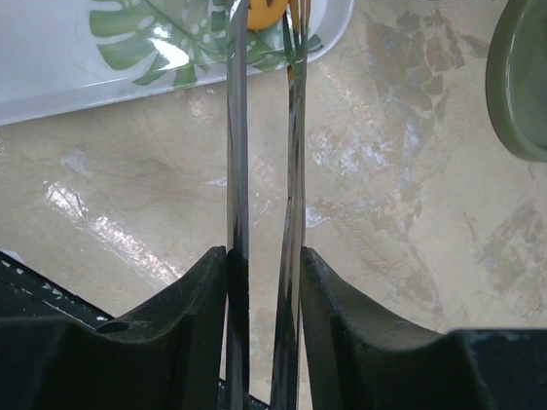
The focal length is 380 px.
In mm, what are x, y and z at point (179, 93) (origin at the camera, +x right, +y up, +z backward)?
(-58, 68, -235)

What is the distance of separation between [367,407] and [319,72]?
0.24 metres

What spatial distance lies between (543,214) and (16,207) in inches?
17.54

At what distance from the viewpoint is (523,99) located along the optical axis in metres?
0.32

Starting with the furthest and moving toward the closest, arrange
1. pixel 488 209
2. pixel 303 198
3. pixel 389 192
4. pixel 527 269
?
pixel 527 269
pixel 488 209
pixel 389 192
pixel 303 198

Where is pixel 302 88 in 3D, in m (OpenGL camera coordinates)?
(0.019, 0.079, -0.260)

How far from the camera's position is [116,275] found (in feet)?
0.82

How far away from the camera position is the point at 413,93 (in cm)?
29.2

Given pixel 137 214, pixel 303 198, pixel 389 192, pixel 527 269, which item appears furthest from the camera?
pixel 527 269

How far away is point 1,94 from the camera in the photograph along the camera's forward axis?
0.20 meters

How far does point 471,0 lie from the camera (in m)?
0.29

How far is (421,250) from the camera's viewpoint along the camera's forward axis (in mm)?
335

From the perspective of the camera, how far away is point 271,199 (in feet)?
0.90

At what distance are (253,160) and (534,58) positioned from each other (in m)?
0.25

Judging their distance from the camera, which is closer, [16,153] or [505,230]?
[16,153]

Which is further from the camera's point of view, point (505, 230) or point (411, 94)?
point (505, 230)

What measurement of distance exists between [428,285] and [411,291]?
1.9cm

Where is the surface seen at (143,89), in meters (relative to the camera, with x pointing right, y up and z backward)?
(-0.073, 0.065, -0.213)

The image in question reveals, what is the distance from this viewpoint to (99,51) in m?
0.21

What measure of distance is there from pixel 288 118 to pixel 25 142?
0.16 m

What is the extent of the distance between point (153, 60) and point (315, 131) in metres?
0.12

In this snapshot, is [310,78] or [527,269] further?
[527,269]

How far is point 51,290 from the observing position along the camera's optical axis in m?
0.23
